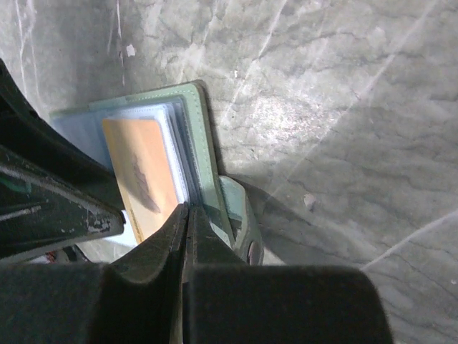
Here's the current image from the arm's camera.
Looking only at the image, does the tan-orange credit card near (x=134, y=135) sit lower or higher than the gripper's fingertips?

In the image, the tan-orange credit card near (x=134, y=135) appears higher than the gripper's fingertips.

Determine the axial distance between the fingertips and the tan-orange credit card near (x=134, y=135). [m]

0.033 meters more.

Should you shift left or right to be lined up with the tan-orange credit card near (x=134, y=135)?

That's left.

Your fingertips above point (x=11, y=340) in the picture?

Yes.

